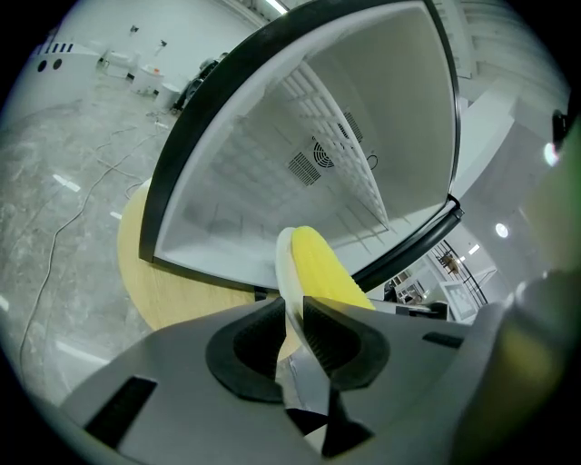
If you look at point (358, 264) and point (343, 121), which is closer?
point (343, 121)

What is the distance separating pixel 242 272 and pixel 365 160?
25.3 centimetres

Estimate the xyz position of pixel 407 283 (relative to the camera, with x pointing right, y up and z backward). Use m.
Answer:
(4.540, -2.039, -4.265)

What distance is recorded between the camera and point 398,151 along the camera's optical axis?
0.270 m

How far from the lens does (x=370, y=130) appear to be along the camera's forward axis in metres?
0.274

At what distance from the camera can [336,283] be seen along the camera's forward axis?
12.2 cm

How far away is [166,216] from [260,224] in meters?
0.256

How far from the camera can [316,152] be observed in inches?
11.45

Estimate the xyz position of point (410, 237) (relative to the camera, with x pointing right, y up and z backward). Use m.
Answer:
(0.287, -0.013, -0.270)

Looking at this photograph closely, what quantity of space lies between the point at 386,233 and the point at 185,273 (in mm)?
433

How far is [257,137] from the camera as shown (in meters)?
0.245

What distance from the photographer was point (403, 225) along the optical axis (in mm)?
280

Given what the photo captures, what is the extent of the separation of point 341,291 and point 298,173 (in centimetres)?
29.3

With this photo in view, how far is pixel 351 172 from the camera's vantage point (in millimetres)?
246

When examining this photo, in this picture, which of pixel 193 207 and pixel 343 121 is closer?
pixel 343 121

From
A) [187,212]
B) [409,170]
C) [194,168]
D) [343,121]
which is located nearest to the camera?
[194,168]

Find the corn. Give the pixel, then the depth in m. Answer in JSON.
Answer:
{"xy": [324, 271], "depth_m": 0.129}

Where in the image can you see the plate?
(283, 263)

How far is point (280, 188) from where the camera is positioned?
0.344 metres
